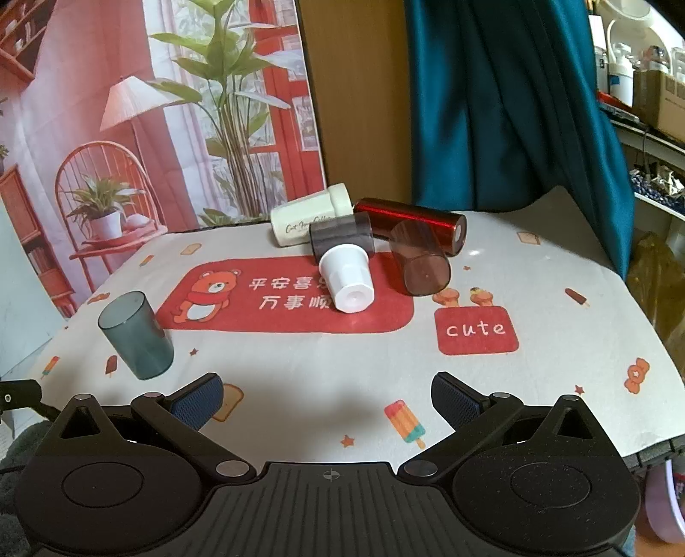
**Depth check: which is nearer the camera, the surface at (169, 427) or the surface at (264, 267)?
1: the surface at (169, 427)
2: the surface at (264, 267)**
1

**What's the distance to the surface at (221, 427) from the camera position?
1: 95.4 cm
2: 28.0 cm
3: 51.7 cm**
2

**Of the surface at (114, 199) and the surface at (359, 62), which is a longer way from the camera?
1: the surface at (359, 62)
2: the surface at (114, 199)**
2

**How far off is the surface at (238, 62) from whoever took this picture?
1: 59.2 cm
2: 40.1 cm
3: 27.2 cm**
1

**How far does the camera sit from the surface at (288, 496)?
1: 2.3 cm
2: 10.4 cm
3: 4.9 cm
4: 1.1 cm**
3

